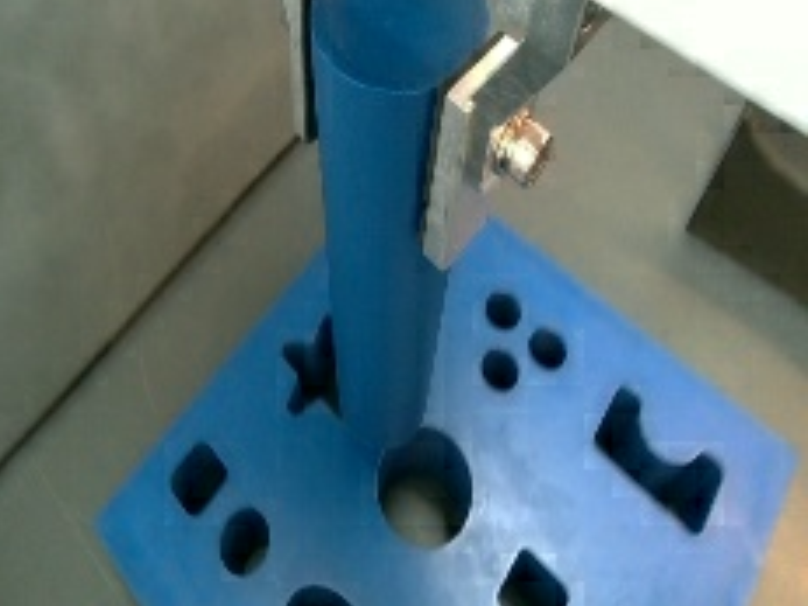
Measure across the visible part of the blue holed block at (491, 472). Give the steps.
Physical span ≈ 30.0 cm
Edges: (138, 472), (792, 472)
Span in the image = 792 - 138 = 654 px
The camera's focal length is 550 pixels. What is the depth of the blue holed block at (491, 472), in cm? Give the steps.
Depth = focal length * physical span / span in the image = 550 * 30.0 / 654 = 25.2 cm
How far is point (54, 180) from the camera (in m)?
0.326
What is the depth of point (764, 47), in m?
0.065
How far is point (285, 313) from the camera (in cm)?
29.7
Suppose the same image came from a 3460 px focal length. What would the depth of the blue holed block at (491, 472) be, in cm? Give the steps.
Depth = focal length * physical span / span in the image = 3460 * 30.0 / 654 = 158.7 cm
